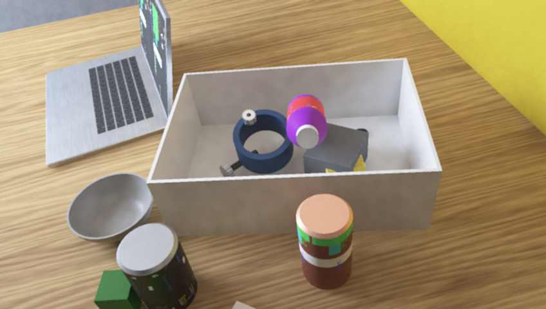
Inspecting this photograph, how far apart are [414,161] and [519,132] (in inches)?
8.48

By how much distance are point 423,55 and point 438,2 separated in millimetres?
125

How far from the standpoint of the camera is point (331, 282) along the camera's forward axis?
55.5cm

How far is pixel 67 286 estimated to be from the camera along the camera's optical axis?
62.1 centimetres

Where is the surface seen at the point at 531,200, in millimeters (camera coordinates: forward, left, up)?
(639, -377, -67)

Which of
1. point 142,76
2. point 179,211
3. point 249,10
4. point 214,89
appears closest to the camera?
point 179,211

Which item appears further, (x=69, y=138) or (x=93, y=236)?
(x=69, y=138)

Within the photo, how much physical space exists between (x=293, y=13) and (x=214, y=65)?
0.285 metres

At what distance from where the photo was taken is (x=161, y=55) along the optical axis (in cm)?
79.9

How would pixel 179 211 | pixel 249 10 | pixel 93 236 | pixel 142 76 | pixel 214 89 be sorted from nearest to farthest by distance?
pixel 179 211 < pixel 93 236 < pixel 214 89 < pixel 142 76 < pixel 249 10

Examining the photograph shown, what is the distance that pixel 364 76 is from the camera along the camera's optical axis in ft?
2.464

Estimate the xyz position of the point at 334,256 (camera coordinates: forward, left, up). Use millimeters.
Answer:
(516, -72, -120)

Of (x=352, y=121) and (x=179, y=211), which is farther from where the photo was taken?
(x=352, y=121)

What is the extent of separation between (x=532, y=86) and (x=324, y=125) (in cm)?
38.7

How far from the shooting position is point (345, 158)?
2.163 ft

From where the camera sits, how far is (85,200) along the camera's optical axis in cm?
69.9

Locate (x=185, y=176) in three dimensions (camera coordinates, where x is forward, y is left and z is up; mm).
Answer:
(736, 147, -36)

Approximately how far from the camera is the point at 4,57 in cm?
115.1

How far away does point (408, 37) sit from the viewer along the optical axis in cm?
100.1

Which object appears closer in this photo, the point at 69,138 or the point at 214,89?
the point at 214,89

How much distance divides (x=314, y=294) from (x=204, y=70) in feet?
1.978

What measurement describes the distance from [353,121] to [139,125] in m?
0.411

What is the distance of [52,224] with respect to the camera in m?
0.709
